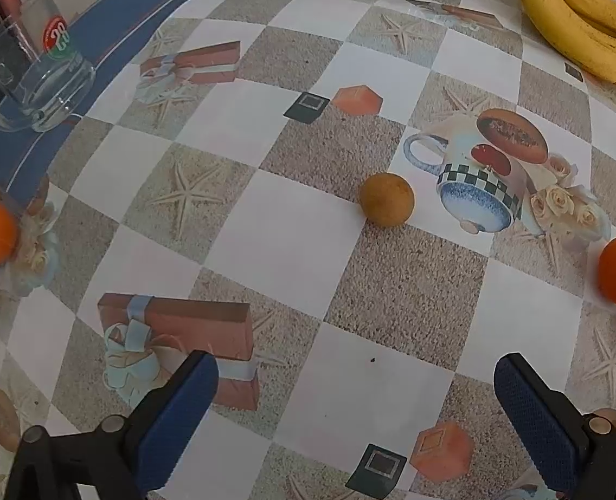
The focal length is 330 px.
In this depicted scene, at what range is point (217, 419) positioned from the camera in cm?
14.0

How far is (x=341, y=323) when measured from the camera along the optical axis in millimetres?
151

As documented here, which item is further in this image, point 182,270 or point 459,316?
point 182,270

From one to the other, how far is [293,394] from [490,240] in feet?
0.42

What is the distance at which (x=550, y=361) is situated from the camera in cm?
13.2

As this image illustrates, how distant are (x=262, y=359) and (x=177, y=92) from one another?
0.639 ft

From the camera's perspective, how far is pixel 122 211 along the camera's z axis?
7.23 inches

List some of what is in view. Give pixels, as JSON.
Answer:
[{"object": "glass mug", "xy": [34, 82]}]

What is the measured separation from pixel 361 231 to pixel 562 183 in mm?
139

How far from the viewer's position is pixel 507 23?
0.746 feet

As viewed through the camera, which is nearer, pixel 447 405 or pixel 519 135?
pixel 447 405

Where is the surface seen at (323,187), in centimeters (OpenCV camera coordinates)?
(0.8, -3.3, 17.6)

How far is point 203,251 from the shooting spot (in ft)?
0.56

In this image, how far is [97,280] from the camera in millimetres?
170

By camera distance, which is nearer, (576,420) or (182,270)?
(576,420)

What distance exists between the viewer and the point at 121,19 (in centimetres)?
28.6

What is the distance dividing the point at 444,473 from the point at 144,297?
17.5cm

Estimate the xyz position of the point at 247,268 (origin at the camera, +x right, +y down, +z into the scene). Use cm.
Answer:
(-3.0, 0.9, 16.4)
